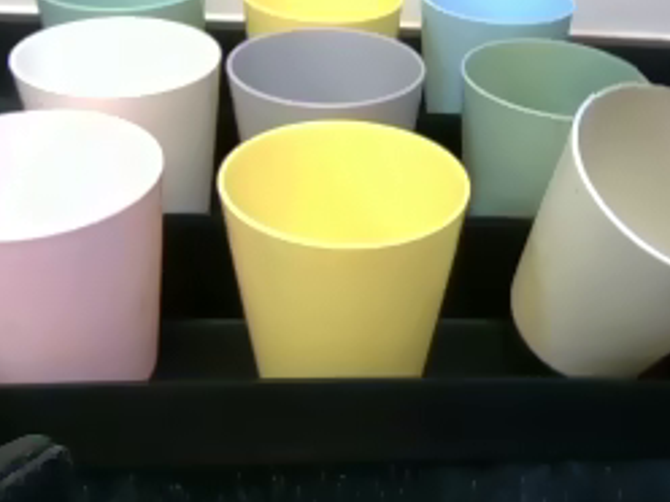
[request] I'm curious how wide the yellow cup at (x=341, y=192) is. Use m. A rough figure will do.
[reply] I'd put it at 0.06 m.
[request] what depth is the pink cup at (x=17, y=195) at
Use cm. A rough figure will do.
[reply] The camera is 28 cm from the pink cup at (x=17, y=195).
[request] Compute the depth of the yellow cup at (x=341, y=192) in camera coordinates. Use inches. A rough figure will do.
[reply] I'd say 12 in.
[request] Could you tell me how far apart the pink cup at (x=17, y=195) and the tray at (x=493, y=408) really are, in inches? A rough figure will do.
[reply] Around 7 in.
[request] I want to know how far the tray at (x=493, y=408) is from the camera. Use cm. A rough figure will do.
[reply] Looks like 27 cm.
